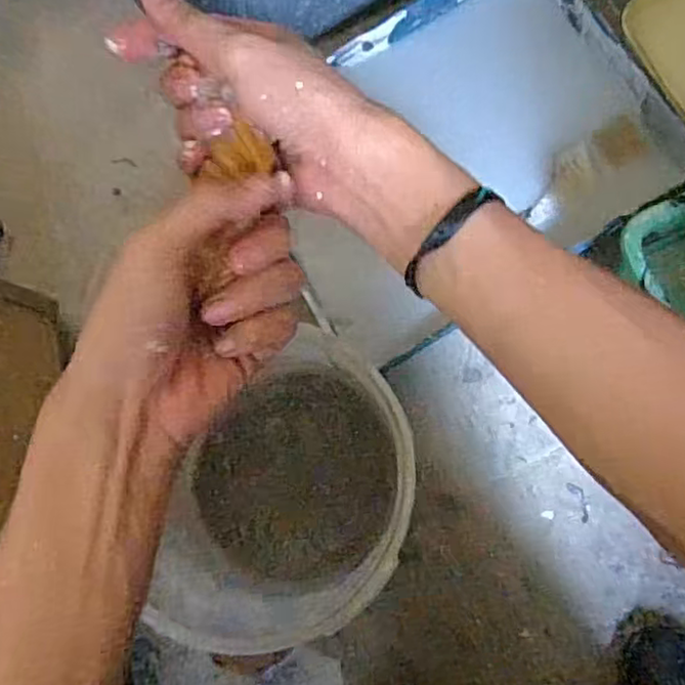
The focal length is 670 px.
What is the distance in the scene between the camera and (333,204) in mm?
345

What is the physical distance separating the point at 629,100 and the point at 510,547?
16.74 inches

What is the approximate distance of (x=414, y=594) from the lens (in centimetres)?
62.1

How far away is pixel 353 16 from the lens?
680mm

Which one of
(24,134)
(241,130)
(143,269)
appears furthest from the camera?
(24,134)

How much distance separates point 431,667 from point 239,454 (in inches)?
10.04

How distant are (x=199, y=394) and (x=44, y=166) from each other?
1.631 ft

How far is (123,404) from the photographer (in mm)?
308

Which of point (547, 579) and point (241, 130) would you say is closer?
point (241, 130)

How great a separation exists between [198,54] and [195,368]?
0.521 feet

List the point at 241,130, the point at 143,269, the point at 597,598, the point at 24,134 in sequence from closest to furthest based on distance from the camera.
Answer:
the point at 143,269 < the point at 241,130 < the point at 597,598 < the point at 24,134

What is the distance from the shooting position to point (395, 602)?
62.1cm

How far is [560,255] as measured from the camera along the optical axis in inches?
11.40

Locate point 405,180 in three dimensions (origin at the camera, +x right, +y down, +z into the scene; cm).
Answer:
(3.2, -7.8, 32.1)

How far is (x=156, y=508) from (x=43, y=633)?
0.061 metres

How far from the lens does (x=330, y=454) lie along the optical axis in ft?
1.960

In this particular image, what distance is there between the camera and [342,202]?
341mm

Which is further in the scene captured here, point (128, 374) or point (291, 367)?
point (291, 367)

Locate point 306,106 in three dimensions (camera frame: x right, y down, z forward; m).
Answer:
(-0.015, -0.112, 0.320)

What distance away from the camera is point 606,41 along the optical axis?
1.902 ft

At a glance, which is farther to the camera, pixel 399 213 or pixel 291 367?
pixel 291 367

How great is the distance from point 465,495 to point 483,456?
0.040 meters

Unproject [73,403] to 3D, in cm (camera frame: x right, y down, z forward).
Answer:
(-11.1, 2.5, 30.3)
